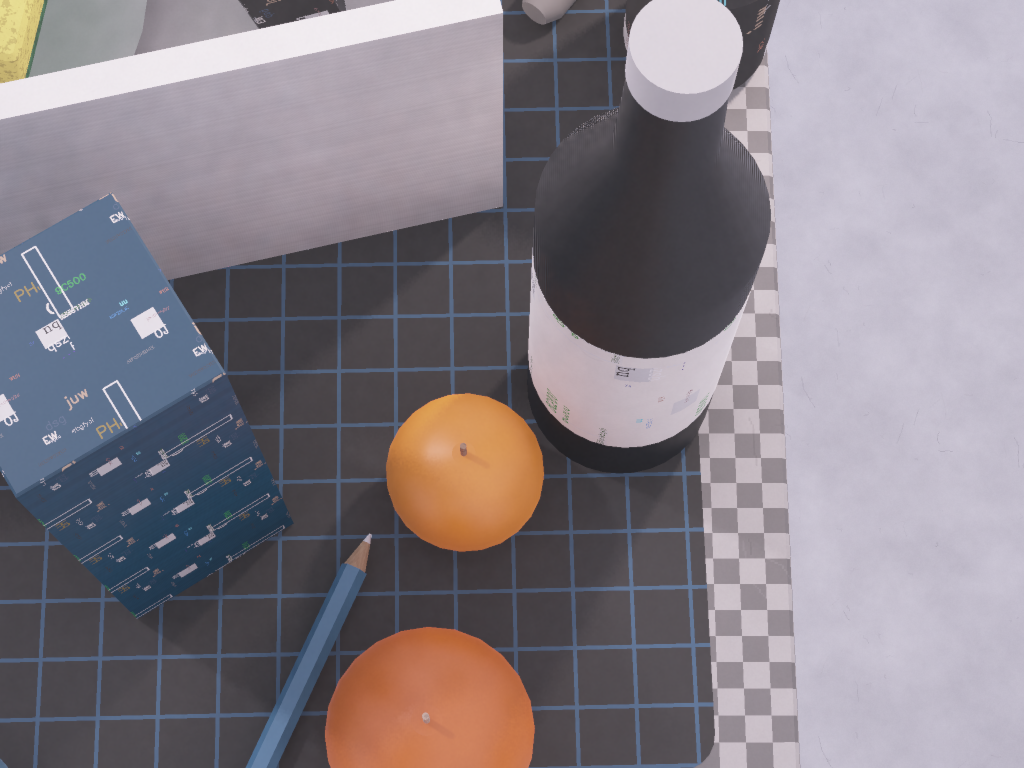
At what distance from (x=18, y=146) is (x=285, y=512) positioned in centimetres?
18.0

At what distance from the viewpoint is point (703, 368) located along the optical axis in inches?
26.26

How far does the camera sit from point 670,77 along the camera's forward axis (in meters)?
0.50

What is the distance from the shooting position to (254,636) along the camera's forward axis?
755mm

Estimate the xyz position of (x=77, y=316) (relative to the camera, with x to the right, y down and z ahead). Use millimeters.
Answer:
(-133, -21, 584)

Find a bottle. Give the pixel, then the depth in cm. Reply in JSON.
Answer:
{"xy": [645, 249], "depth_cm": 57.5}

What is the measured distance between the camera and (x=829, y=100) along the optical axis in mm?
1655

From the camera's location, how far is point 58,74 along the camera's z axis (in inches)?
25.25

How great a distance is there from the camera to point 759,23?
77.1cm

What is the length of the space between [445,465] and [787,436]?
0.88 meters

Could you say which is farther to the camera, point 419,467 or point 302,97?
point 419,467

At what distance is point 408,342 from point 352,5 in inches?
6.21

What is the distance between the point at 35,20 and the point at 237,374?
0.17 m

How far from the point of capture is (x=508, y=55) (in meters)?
0.83

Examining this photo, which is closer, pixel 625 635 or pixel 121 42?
pixel 625 635

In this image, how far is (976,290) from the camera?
5.259 ft

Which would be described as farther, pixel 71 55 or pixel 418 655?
pixel 71 55

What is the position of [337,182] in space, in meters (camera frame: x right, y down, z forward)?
(-0.069, -0.079, 0.748)
